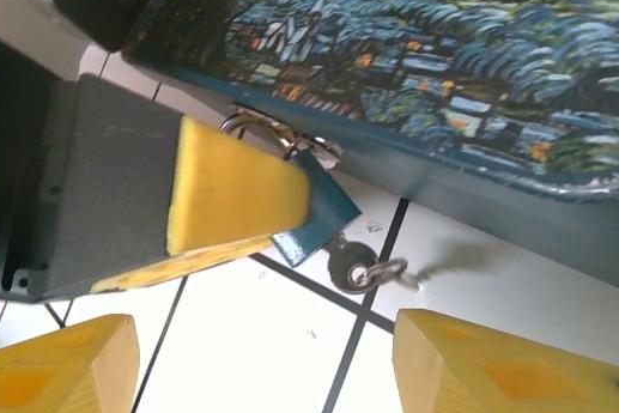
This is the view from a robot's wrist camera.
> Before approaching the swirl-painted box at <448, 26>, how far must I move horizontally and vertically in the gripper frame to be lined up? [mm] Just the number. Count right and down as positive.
(34, -56)
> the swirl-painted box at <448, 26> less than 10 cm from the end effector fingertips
yes
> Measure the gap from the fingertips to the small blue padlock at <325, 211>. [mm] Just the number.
48
